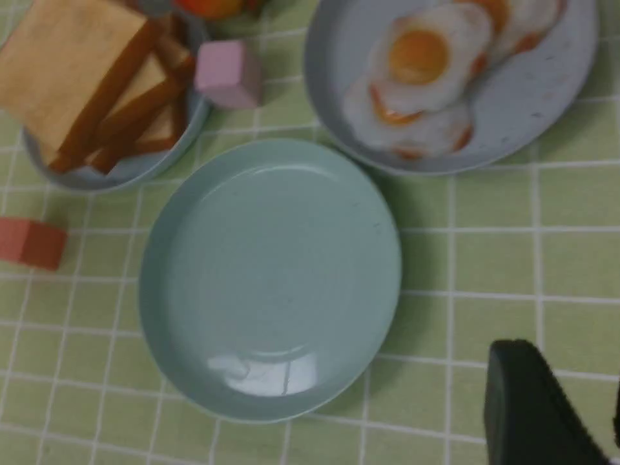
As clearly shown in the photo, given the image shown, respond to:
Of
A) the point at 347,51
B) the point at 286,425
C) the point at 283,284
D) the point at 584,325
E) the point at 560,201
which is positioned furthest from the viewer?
the point at 347,51

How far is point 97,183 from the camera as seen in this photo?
46.3cm

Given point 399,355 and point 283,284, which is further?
point 283,284

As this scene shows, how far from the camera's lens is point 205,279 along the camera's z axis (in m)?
0.41

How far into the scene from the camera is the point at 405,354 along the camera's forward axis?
33.4cm

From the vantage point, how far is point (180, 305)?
40.7cm

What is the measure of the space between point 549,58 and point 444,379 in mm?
201

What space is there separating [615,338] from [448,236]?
0.10m

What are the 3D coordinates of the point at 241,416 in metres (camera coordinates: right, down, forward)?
(-0.040, 0.109, 0.348)

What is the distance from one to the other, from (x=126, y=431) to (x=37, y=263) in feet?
0.48

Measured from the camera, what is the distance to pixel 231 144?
43.2 cm

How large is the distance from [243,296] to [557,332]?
0.20 m

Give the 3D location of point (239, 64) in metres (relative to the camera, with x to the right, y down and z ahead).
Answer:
(-0.048, -0.115, 0.406)

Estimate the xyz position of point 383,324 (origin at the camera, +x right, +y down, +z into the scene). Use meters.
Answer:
(0.043, 0.053, 0.334)

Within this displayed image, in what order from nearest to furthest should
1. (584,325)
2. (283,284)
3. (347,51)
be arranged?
(584,325) → (283,284) → (347,51)

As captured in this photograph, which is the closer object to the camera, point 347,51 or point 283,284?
point 283,284

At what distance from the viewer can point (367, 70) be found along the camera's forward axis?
39.9cm

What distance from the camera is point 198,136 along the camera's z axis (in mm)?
447

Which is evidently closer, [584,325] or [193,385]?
[584,325]

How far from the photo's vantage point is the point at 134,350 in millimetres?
415

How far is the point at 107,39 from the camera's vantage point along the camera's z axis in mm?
409

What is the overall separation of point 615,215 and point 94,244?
1.187 ft

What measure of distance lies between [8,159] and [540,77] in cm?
44.0
